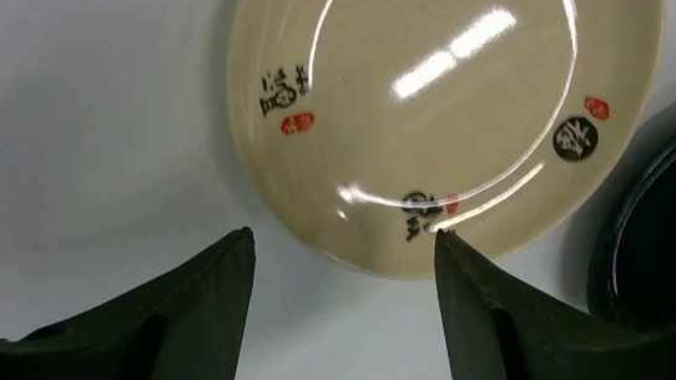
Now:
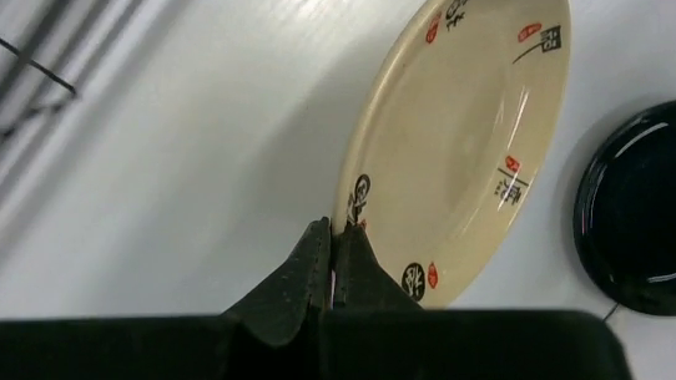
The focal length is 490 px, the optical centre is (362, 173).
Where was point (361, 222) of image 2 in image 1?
moved
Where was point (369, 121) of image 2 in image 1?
moved
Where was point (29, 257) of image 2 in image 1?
out of view
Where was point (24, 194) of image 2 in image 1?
out of view
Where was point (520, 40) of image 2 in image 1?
moved
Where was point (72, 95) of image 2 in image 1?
out of view
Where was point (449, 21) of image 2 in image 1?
moved
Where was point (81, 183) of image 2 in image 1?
out of view
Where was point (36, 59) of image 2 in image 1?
out of view
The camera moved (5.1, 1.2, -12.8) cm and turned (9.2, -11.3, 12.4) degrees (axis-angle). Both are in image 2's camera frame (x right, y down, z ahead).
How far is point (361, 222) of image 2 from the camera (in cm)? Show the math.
In image 1: it moved, so can't triangulate
Depth: about 16.8 cm
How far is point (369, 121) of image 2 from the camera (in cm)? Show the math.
In image 1: it moved, so can't triangulate
Depth: about 13.7 cm
